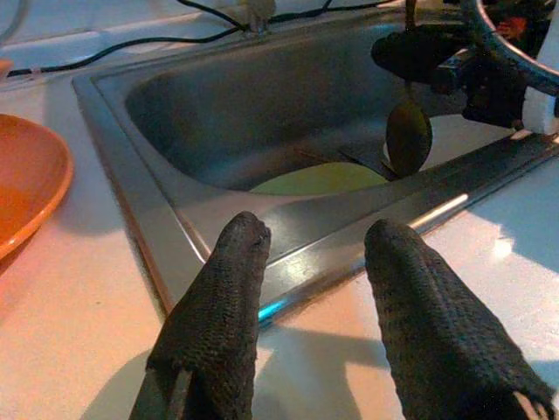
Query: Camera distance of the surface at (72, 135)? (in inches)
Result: 10.8
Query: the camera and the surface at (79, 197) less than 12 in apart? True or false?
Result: true
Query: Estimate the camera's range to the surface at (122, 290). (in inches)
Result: 5.5
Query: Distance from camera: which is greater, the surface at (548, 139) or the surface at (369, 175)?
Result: surface at (369, 175)
